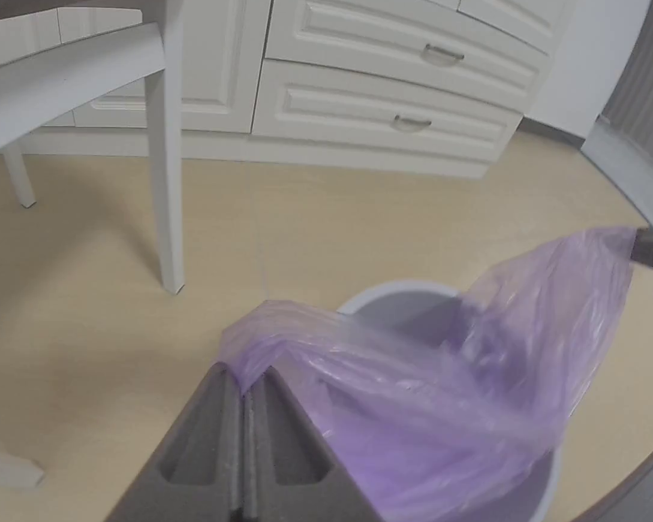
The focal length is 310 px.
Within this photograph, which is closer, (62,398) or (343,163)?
(62,398)

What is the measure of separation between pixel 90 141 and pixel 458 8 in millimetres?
880

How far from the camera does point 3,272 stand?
0.335 meters

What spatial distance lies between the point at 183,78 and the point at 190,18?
0.395 ft

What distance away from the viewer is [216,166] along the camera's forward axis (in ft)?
2.198

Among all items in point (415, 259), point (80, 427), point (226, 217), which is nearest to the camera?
point (80, 427)

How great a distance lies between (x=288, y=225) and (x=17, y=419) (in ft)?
1.824

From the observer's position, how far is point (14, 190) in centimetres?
42.4

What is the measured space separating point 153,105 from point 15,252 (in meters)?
0.427

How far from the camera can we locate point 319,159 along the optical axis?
2.521 ft

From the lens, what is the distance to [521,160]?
1.321m

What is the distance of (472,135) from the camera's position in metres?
0.838

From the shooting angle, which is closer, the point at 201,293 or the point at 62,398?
the point at 62,398

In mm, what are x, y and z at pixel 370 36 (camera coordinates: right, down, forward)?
(113, -438, 536)

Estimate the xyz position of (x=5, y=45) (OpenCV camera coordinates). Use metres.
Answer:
(-0.585, -0.394, 0.283)

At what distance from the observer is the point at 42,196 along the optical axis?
1.465 feet

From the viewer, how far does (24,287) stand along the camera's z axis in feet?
1.121

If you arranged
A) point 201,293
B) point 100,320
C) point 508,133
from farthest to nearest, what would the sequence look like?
point 508,133, point 201,293, point 100,320

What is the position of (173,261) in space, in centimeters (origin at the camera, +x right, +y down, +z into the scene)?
(-20.4, 0.5, 38.7)

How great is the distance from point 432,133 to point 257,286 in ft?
2.037

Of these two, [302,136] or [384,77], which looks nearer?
[384,77]

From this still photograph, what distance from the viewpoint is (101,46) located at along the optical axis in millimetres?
124

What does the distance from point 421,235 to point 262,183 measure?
1.267 ft
